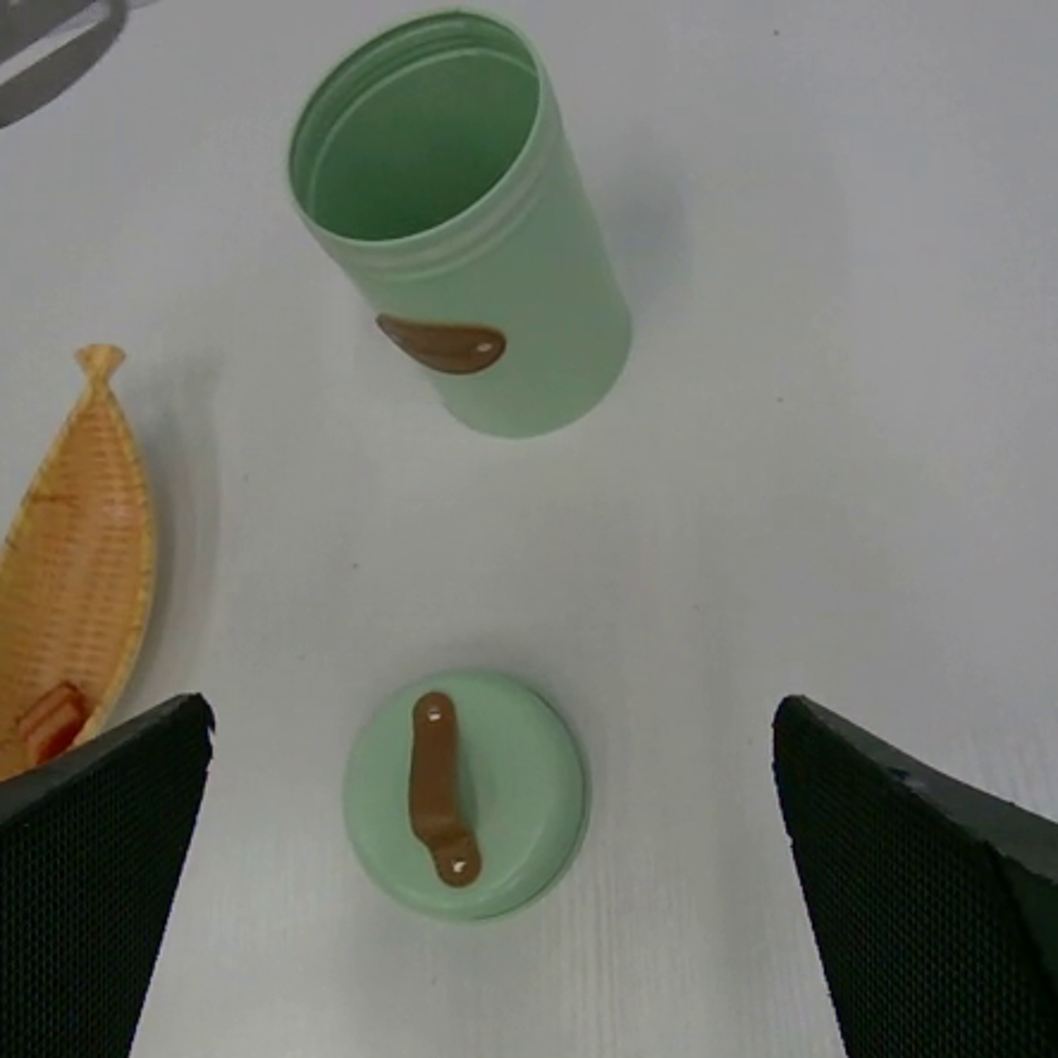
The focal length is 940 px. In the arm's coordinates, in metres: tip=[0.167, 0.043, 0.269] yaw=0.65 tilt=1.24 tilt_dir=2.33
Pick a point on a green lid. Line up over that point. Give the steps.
Green lid: at (497, 806)
Where the gripper would land: (687, 840)
Offset right in the picture ≈ -0.073 m
Offset up in the picture ≈ 0.014 m
Picture right, in the arm's axes = (cos(yaw), sin(yaw)) = (cos(0.65), sin(0.65)) = (0.796, 0.605)
Picture up, in the arm's axes = (-sin(yaw), cos(yaw)) = (-0.605, 0.796)
Move = offset right × picture right + offset up × picture up = -0.073 × (0.796, 0.605) + 0.014 × (-0.605, 0.796) = (-0.067, -0.033) m
Goal = tip + move = (0.167, 0.043) + (-0.067, -0.033) = (0.100, 0.010) m
Distance to move = √((-0.067)² + (-0.033)²) = 0.075 m
Lined up to begin with (within 0.02 m)? 0.075 ≥ 0.02, so no
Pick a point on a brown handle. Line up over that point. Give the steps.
Brown handle: at (440, 825)
Where the gripper would land: (687, 840)
Offset right in the picture ≈ -0.091 m
Offset up in the picture ≈ 0.005 m
Picture right, in the arm's axes = (cos(yaw), sin(yaw)) = (cos(0.65), sin(0.65)) = (0.796, 0.605)
Picture up, in the arm's axes = (-sin(yaw), cos(yaw)) = (-0.605, 0.796)
Move = offset right × picture right + offset up × picture up = -0.091 × (0.796, 0.605) + 0.005 × (-0.605, 0.796) = (-0.075, -0.051) m
Goal = tip + move = (0.167, 0.043) + (-0.075, -0.051) = (0.092, -0.008) m
Distance to move = √((-0.075)² + (-0.051)²) = 0.091 m
Lined up to begin with (within 0.02 m)? 0.091 ≥ 0.02, so no
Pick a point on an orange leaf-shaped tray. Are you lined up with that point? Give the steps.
Orange leaf-shaped tray: at (63, 614)
Where the gripper would land: (687, 840)
Offset right in the picture ≈ -0.328 m
Offset up in the picture ≈ 0.126 m
Picture right, in the arm's axes = (cos(yaw), sin(yaw)) = (cos(0.65), sin(0.65)) = (0.796, 0.605)
Picture up, in the arm's axes = (-sin(yaw), cos(yaw)) = (-0.605, 0.796)
Move = offset right × picture right + offset up × picture up = -0.328 × (0.796, 0.605) + 0.126 × (-0.605, 0.796) = (-0.337, -0.098) m
Goal = tip + move = (0.167, 0.043) + (-0.337, -0.098) = (-0.170, -0.055) m
Distance to move = √((-0.337)² + (-0.098)²) = 0.351 m
Lined up (within 0.02 m)? 0.351 ≥ 0.02, so no
